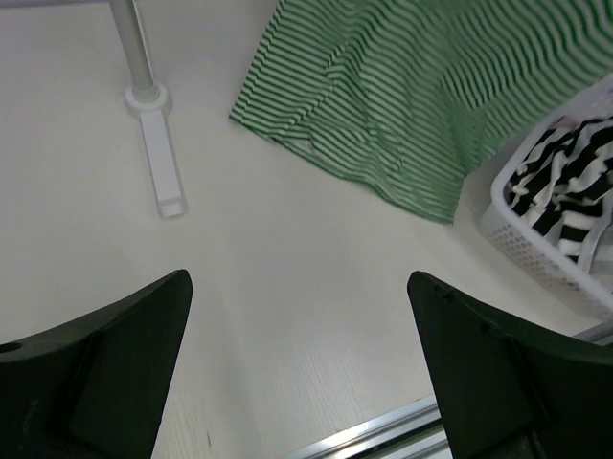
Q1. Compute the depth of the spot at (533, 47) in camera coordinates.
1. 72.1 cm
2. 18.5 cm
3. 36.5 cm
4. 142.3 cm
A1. 3.

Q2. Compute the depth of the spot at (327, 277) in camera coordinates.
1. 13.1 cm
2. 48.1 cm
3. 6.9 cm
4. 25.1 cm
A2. 2.

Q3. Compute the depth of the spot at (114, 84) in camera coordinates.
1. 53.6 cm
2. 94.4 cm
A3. 1.

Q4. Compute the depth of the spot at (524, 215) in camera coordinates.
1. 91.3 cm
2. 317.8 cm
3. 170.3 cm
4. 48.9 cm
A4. 4.

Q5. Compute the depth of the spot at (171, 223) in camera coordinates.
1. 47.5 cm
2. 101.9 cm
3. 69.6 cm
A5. 1.

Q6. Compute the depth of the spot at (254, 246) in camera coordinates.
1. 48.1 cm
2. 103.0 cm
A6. 1.

